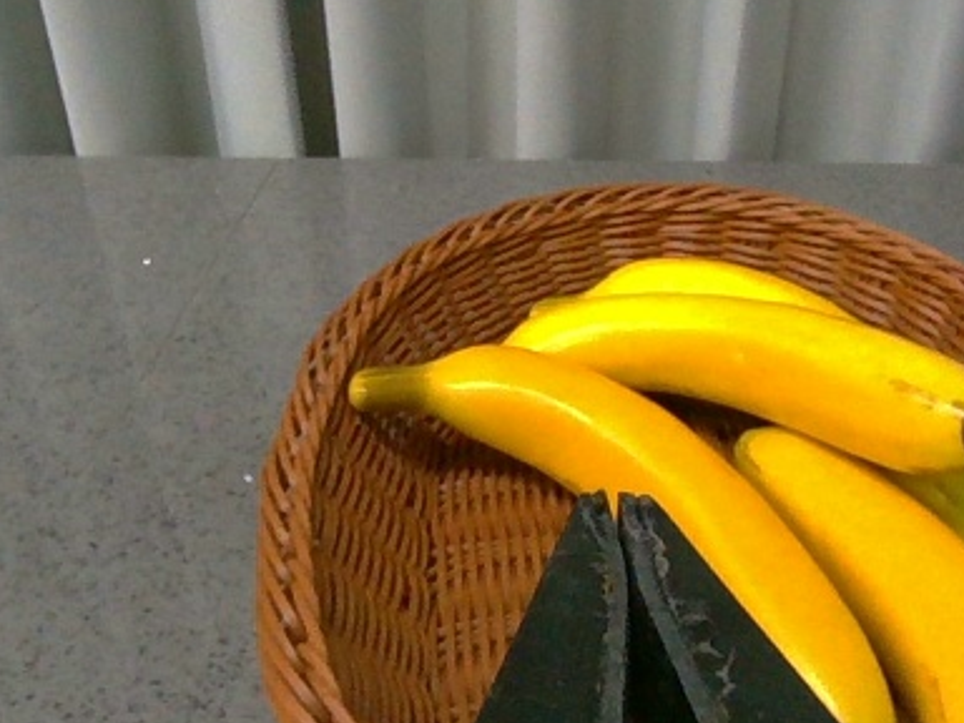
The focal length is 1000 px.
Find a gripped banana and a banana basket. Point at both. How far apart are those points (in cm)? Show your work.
Gripped banana: at (852, 382), depth ≈ 29.8 cm
Banana basket: at (405, 538), depth ≈ 32.1 cm
Difference across the image ≈ 14.5 cm
Depth difference = 32.1 - 29.8 = 2.3 cm
Straight-line distance = sqrt(difference across the image^2 + depth difference^2) = sqrt(14.5^2 + 2.3^2) = 14.7 cm
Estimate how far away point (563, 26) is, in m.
0.602
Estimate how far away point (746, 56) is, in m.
0.613
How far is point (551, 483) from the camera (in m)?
0.355
